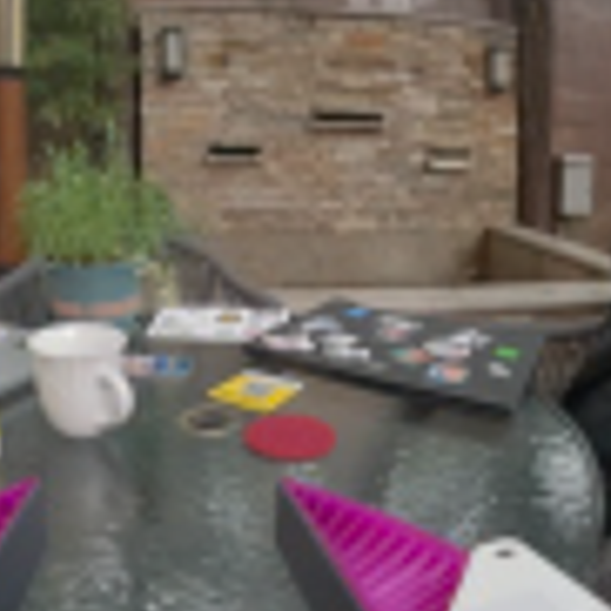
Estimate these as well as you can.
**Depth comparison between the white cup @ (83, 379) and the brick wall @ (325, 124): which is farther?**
the brick wall

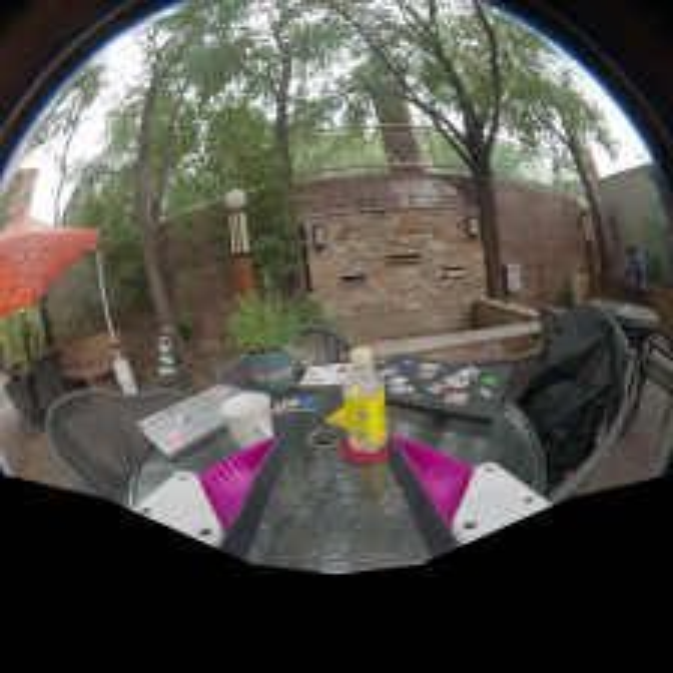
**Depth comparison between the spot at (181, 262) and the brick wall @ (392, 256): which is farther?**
the brick wall @ (392, 256)

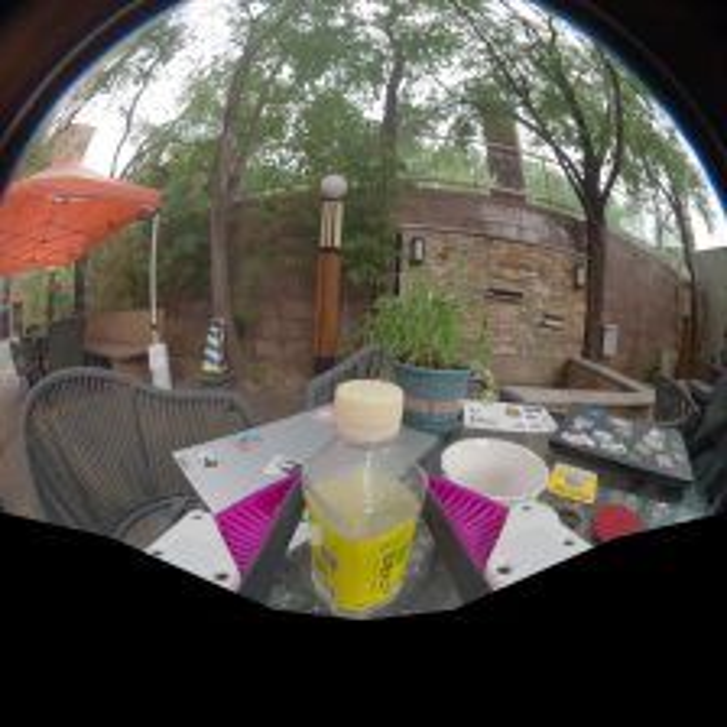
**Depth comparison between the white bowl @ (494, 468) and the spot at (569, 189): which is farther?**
the spot at (569, 189)

